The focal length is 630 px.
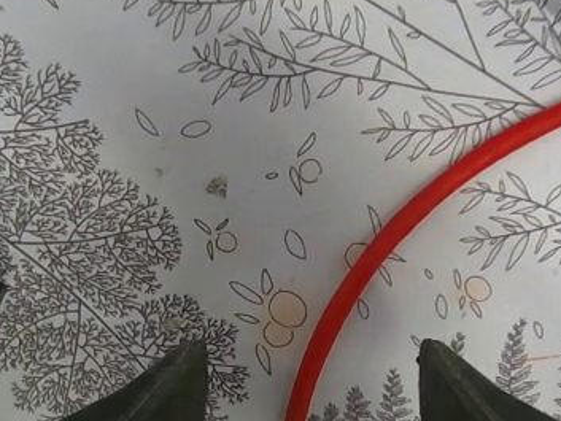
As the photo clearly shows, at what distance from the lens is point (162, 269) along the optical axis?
16.6 centimetres

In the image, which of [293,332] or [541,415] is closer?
[541,415]

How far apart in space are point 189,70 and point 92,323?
7.1 cm

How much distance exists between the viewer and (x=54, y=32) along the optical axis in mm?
156

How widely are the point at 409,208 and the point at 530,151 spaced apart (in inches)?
1.38

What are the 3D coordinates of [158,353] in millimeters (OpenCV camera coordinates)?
(-33, 39, 169)

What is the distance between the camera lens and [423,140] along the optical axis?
0.528 feet

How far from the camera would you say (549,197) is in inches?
6.44

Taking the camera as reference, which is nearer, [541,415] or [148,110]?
[541,415]

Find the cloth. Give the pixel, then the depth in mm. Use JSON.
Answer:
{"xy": [127, 30], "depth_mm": 156}

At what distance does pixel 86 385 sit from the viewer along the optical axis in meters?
0.17

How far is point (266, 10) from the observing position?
0.511 feet

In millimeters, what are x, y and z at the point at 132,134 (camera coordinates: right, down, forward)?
(-36, -19, 160)

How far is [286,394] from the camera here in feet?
0.56

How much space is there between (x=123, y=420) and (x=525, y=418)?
0.200ft

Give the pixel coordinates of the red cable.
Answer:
(482, 153)

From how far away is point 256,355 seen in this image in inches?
6.68

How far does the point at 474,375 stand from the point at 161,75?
0.10 metres

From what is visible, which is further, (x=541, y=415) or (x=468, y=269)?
(x=468, y=269)
